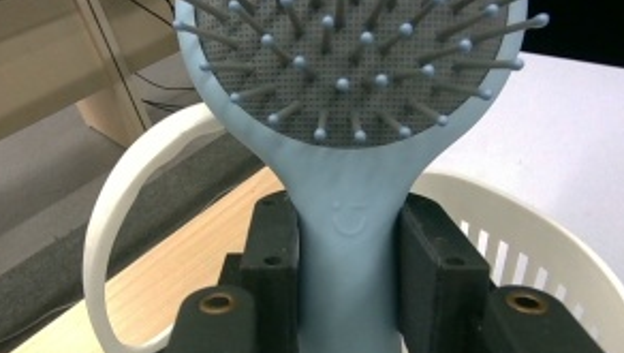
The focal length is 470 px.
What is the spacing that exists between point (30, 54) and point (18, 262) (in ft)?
1.97

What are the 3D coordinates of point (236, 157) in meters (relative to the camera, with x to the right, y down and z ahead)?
(-0.266, -0.066, 1.629)

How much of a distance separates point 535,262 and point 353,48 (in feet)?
0.36

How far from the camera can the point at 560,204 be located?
0.30 m

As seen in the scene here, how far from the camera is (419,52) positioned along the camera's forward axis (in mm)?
88

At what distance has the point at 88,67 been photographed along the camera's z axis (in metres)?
1.37

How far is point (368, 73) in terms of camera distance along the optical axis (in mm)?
88

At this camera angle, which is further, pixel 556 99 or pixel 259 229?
pixel 556 99

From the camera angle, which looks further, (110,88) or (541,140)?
(110,88)

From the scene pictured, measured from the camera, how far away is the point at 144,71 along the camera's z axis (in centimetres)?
209.9

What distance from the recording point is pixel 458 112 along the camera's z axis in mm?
89

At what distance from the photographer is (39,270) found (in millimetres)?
1306

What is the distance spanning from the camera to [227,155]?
1.64 meters

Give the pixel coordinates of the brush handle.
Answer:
[349, 294]

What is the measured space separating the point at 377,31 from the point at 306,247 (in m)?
0.04

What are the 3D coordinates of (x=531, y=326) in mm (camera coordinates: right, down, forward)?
(31, 21, 65)

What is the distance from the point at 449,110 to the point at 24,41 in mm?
1418

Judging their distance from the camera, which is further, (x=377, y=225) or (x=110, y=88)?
(x=110, y=88)
